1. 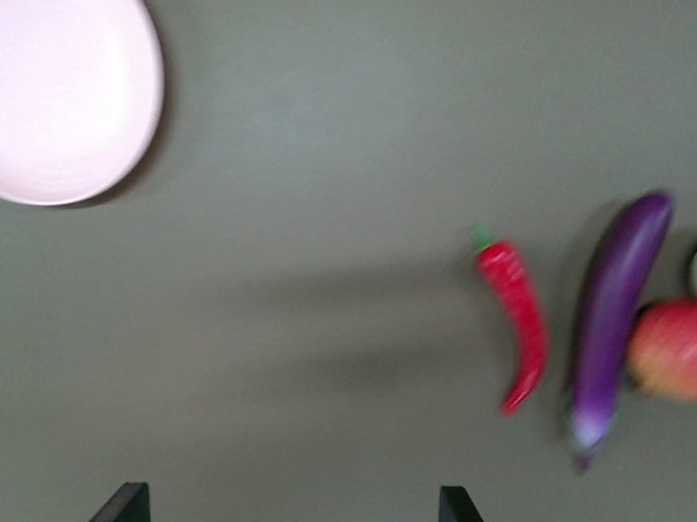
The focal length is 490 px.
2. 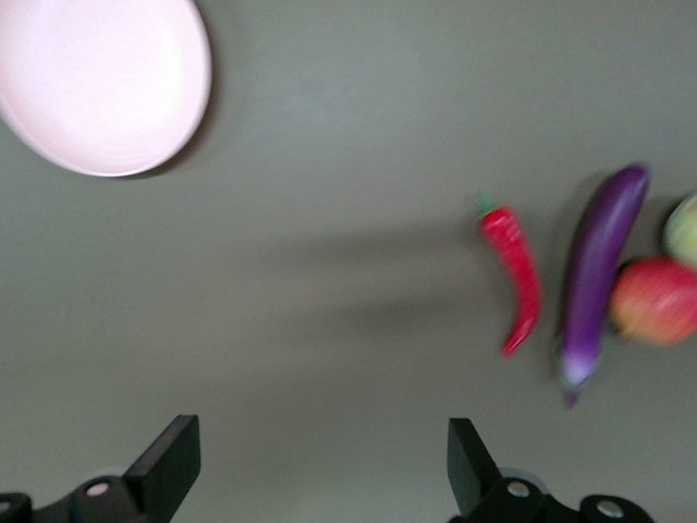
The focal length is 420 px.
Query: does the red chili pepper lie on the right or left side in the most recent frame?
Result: Right.
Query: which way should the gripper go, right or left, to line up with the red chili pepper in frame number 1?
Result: Right.
